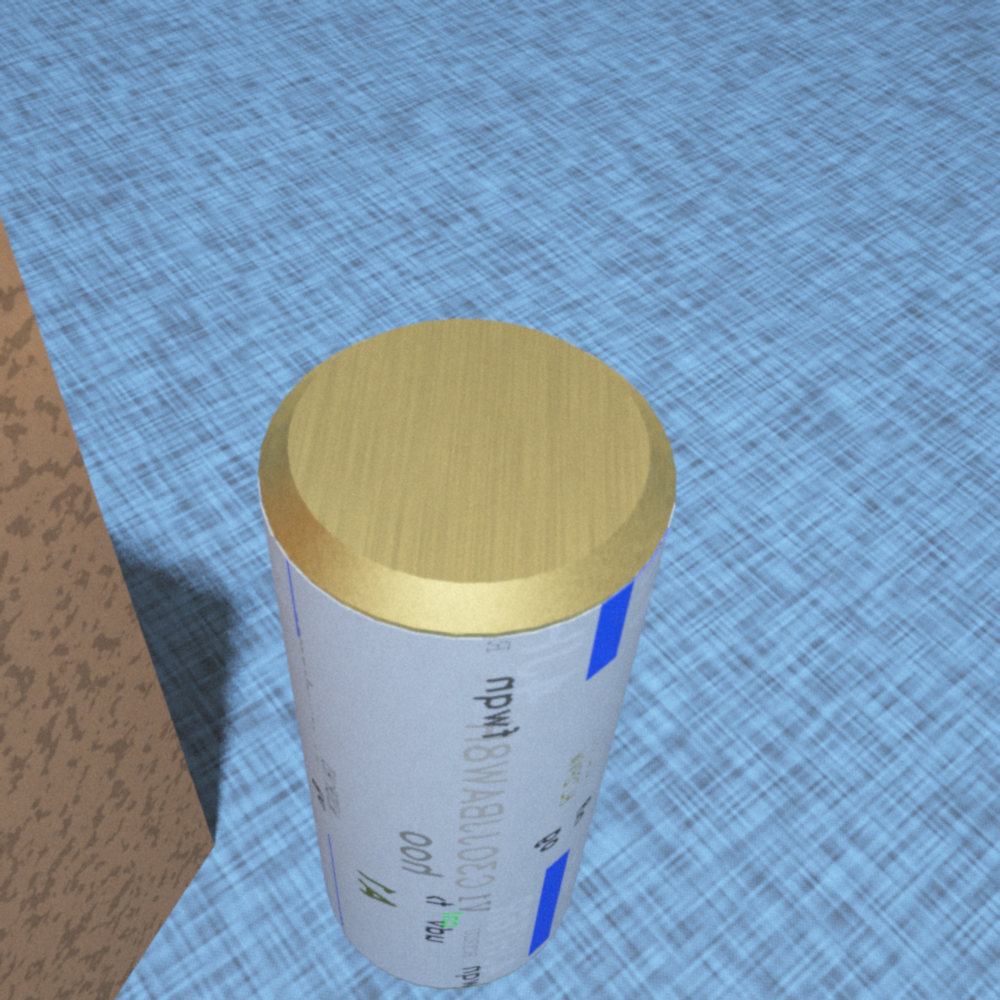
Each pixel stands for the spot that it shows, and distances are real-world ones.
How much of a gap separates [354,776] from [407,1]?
41.7cm

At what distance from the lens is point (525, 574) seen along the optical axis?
128 mm

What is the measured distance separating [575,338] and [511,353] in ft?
0.68

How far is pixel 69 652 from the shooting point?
0.16m

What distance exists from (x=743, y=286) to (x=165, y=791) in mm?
253

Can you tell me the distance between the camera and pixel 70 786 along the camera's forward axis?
0.18m

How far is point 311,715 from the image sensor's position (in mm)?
161

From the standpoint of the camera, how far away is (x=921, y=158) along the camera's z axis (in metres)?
0.43

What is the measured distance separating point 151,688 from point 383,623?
7.9 cm

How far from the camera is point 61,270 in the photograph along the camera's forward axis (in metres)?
0.36

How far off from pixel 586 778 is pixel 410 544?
6.2cm

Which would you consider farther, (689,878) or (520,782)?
(689,878)

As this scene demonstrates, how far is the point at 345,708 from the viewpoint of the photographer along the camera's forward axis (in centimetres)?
14.9

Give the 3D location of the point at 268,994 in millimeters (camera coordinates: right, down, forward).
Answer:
(-46, 98, 224)

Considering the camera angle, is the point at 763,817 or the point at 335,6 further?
the point at 335,6

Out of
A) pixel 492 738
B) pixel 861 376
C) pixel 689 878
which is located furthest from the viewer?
pixel 861 376

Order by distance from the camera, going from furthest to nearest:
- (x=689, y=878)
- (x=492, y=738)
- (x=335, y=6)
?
(x=335, y=6)
(x=689, y=878)
(x=492, y=738)

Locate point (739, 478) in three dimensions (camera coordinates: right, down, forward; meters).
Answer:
(0.068, -0.006, 0.320)

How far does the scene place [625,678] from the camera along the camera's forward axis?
0.16 metres

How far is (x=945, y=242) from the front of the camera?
398mm

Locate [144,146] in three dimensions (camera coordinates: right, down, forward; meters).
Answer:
(-0.129, -0.128, 0.411)

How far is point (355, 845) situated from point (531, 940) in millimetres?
53

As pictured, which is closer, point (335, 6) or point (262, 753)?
point (262, 753)
